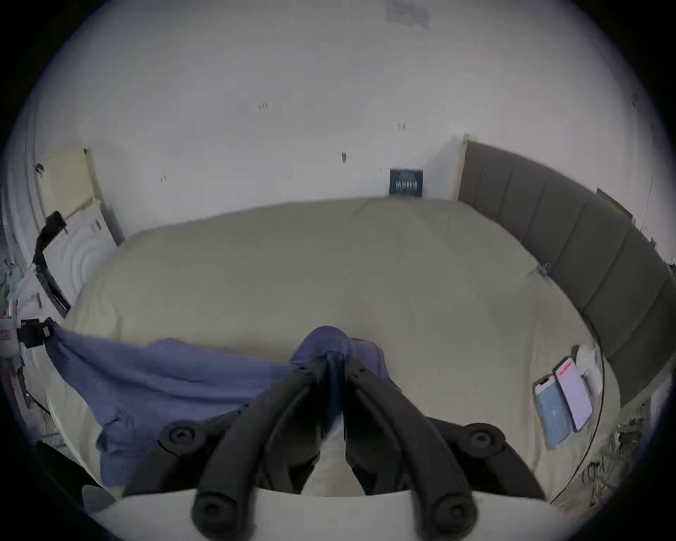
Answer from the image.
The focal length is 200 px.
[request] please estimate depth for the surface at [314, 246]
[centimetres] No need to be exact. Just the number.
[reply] 61
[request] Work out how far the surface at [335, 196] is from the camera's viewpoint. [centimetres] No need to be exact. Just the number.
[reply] 93
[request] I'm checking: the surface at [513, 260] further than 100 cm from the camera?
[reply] no
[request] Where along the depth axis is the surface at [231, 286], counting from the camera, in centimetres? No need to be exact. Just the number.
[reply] 47
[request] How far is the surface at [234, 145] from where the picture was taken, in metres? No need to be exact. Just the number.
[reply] 0.72
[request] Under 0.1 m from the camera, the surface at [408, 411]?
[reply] yes
